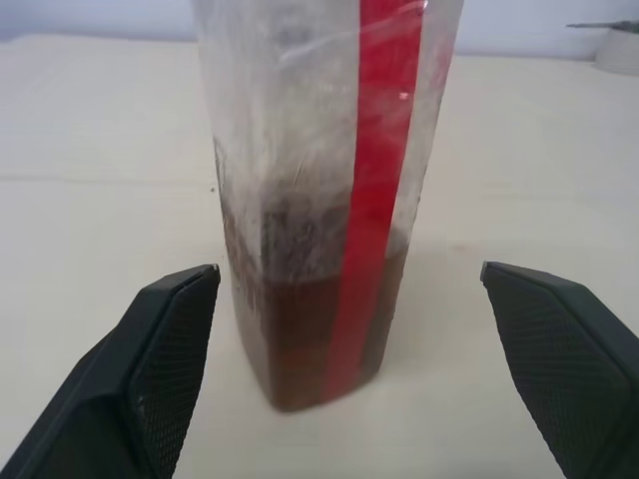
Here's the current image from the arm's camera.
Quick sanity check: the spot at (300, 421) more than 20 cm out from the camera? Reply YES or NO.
NO

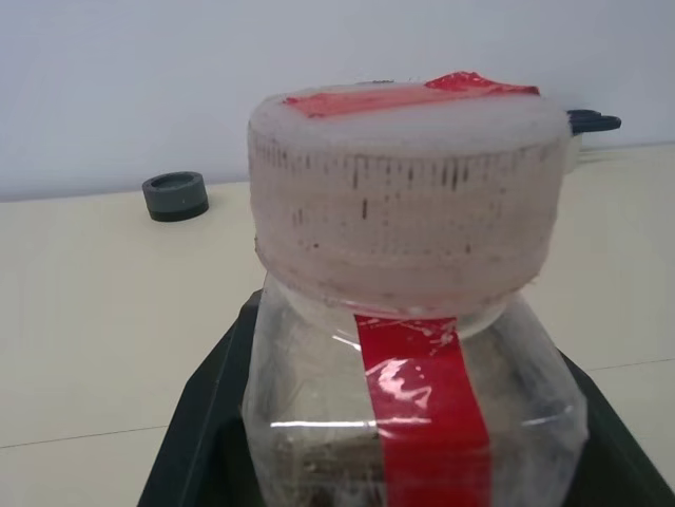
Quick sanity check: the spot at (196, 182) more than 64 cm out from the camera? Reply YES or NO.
NO

